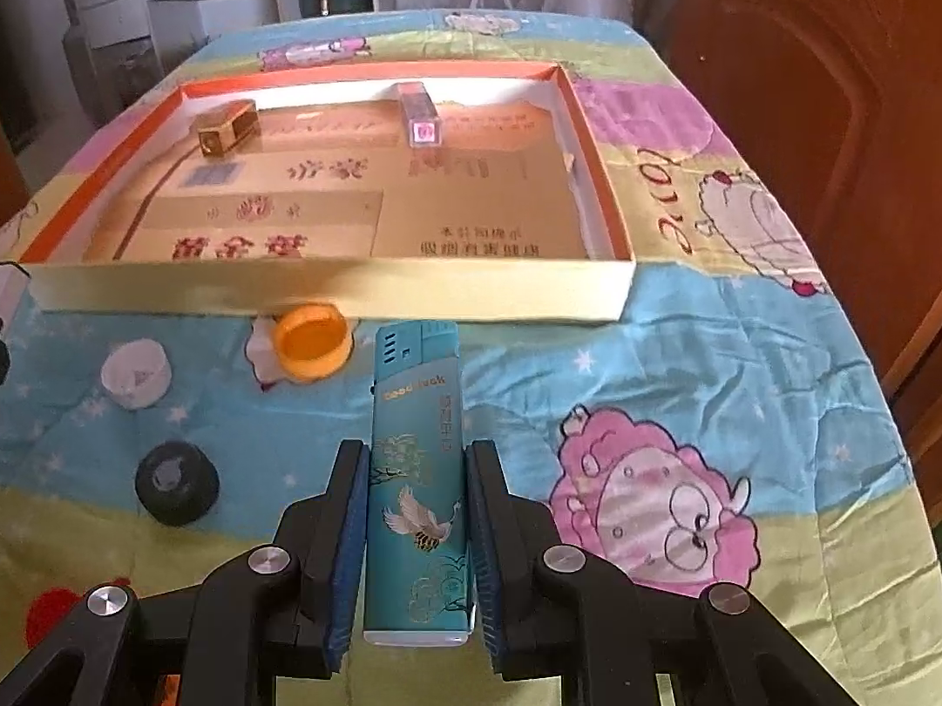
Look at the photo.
[request] Compared with panning right, does panning the camera left carry less or more chance of the small gold box at [226, 127] blocking the middle of the view?
[reply] more
[request] If the white cap at [136, 372] drifted to the left in the image, would it gain clearance from the teal lighter?
[reply] yes
[request] Which thirds line could the small gold box at [226, 127] reach without crossing the centre of the frame: right or left?
[reply] left
[request] If air were blown at the white cap at [136, 372] from the outside inward toward the photo's middle, which way would the white cap at [136, 372] be pushed, left or right?
[reply] right
[request] If a crop mistakenly cut the black cap at [176, 481] out of the photo, which half was removed, left or right?
[reply] left
